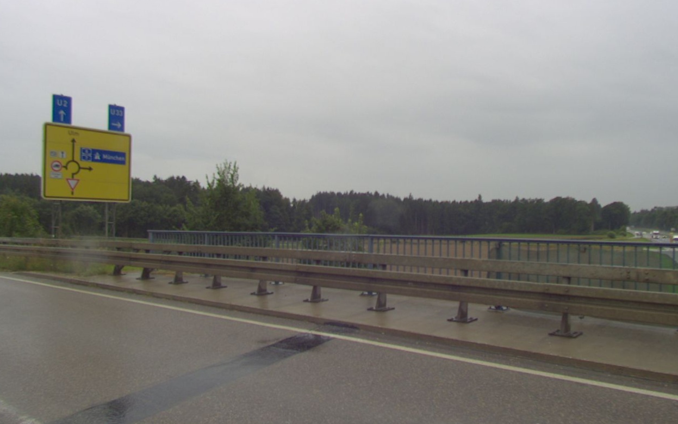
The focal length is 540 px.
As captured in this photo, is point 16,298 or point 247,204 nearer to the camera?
point 16,298

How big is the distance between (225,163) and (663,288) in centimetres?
2036

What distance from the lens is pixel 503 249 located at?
7.67 metres

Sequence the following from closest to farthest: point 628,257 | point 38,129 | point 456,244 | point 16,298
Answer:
point 628,257 → point 456,244 → point 16,298 → point 38,129

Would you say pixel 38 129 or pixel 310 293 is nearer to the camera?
pixel 310 293

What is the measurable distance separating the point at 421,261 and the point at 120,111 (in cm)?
1532

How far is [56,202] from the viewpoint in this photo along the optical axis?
17656 millimetres

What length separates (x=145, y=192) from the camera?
19285 millimetres

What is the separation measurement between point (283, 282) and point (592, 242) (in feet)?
15.2

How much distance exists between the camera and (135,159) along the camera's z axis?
19.2 metres

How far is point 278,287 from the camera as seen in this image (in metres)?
10.7

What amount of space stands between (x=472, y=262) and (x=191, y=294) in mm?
5507

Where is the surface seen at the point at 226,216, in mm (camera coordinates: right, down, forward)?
(-5235, 191, 25239)

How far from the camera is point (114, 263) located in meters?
12.7

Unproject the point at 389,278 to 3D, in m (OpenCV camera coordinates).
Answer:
(0.70, 0.91, 7.59)

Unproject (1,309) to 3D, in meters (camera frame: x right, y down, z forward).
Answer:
(-5.84, 1.64, 9.36)

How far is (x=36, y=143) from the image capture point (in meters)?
17.2

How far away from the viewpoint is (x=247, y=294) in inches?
386

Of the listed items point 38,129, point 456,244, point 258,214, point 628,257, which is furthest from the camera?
point 258,214

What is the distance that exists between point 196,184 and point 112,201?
6.13 m

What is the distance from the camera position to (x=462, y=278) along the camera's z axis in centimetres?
812

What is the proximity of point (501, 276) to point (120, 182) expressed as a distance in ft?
50.5

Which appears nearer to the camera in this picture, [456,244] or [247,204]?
[456,244]
